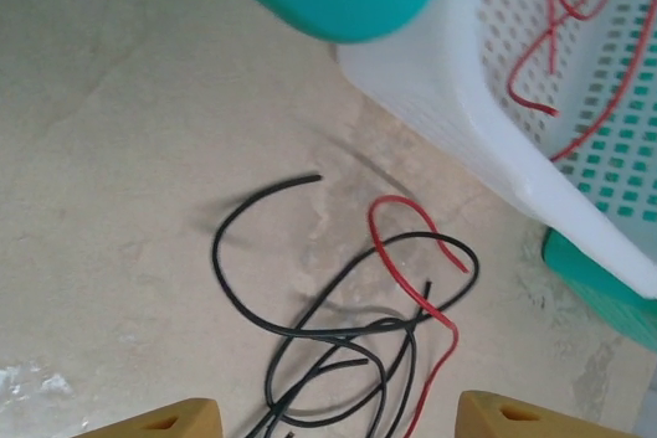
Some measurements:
Should the operator aim the camera further right or left to frame the white basket at (640,195) in the middle? Answer: Right.
On a centred gripper, which side is a bumper pad against the white basket at (640,195) least needed, left or right? Answer: Left.
